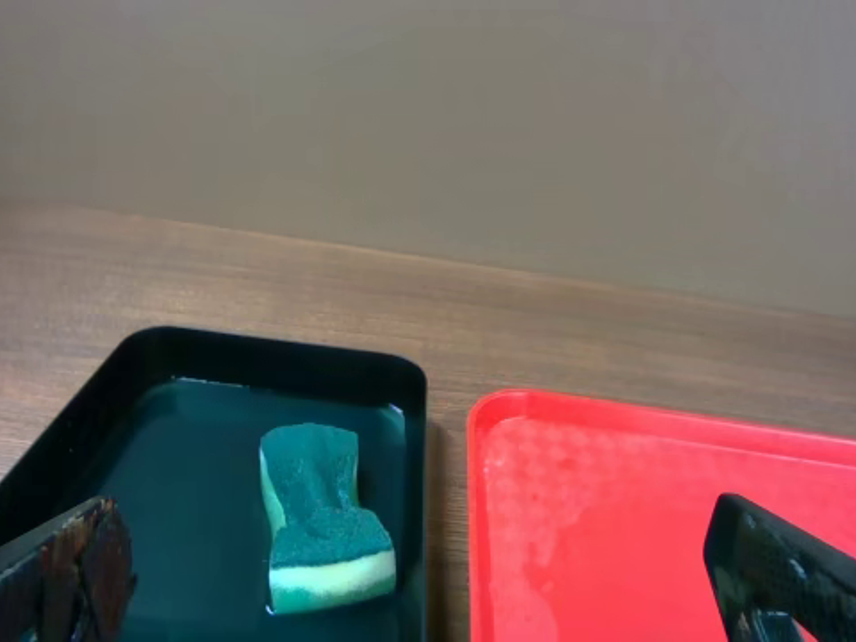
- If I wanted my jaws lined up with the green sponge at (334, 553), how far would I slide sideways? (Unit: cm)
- Roughly 3.7 cm to the left.
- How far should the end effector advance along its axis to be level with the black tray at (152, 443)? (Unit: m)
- Roughly 0.196 m ahead of the tips.
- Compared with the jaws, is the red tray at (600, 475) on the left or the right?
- That's right.
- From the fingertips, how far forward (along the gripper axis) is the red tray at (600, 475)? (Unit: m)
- Looks like 0.211 m.
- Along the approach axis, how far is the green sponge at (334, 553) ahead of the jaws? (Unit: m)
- About 0.109 m, forward only.
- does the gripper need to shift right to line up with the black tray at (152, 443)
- no
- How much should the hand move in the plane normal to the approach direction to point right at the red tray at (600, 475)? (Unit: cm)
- Aligning the claw with the red tray at (600, 475) in the tool frame takes 11.2 cm to the right and 17.2 cm down.
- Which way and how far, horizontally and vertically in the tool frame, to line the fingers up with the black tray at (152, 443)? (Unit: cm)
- It's 15.3 cm to the left and 13.6 cm down.
